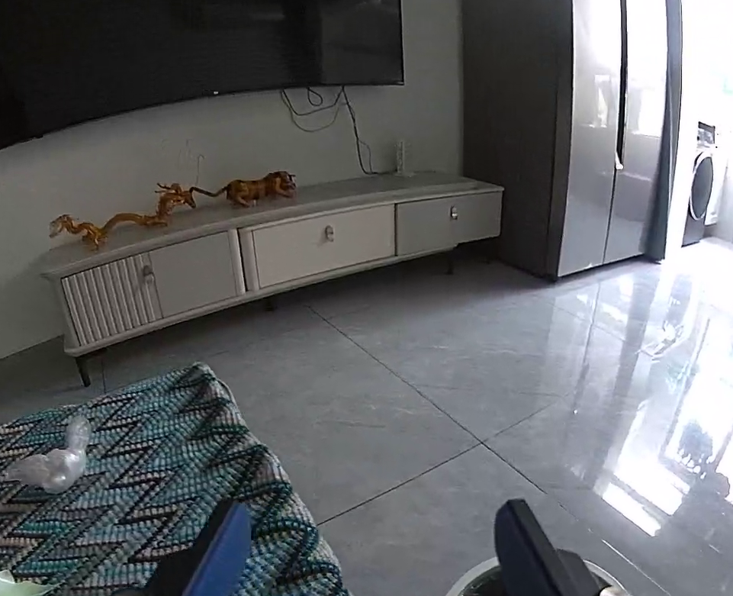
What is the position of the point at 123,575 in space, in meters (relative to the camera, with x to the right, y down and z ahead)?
(-0.169, 0.181, 0.246)

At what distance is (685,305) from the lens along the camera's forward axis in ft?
5.83

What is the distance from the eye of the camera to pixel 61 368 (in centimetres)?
139.1

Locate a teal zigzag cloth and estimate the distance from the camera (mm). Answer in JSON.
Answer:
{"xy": [90, 478], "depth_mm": 333}

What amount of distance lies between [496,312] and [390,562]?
3.668 feet

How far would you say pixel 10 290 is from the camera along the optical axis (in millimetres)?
1306

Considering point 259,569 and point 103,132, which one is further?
point 103,132

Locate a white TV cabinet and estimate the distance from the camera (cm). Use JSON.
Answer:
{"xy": [271, 250], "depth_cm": 154.0}

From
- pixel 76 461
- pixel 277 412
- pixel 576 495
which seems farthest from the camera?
pixel 277 412

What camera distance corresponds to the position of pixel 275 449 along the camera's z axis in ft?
3.38

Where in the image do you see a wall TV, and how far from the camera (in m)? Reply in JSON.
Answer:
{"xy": [194, 8], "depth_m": 1.315}

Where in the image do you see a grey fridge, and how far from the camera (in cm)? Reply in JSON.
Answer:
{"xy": [564, 89], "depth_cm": 161.1}

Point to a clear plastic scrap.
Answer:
(56, 459)

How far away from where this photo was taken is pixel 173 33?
131.5 cm

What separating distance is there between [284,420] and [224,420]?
76.9 centimetres

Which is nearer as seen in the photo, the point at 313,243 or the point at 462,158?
the point at 313,243

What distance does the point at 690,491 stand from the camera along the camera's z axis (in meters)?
0.83

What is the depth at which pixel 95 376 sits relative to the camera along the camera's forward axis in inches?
52.83

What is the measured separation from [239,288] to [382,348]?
1.686 ft

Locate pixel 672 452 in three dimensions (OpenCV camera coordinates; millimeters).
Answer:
(779, 355, 955)

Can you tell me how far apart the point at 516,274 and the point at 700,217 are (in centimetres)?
185.8

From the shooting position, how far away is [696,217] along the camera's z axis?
263.3 centimetres
